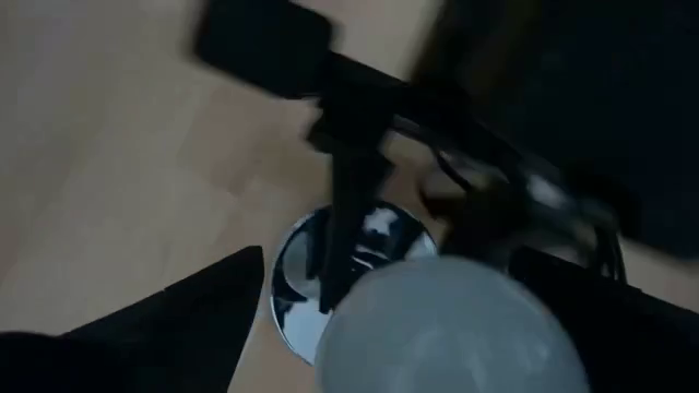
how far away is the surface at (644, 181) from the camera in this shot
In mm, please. roughly 66 mm
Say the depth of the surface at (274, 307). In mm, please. roughly 195 mm
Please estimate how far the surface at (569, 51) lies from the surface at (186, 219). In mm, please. roughly 195 mm
